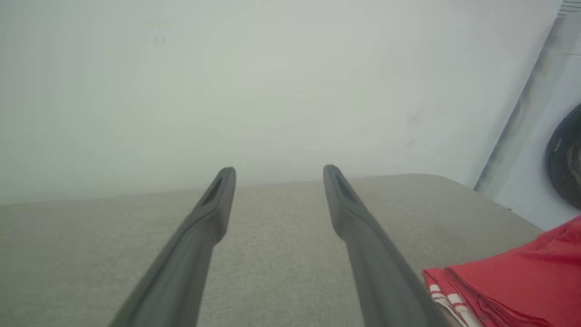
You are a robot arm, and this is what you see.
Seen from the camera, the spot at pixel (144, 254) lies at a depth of two hundred fifty-six millimetres.
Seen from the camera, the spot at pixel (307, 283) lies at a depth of two hundred forty-five millimetres.
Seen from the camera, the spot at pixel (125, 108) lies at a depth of four hundred sixty-one millimetres.
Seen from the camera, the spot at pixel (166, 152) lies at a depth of five hundred twenty-one millimetres.
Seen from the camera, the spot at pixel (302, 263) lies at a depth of two hundred sixty-eight millimetres.
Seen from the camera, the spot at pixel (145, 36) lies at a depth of four hundred twenty-three millimetres.
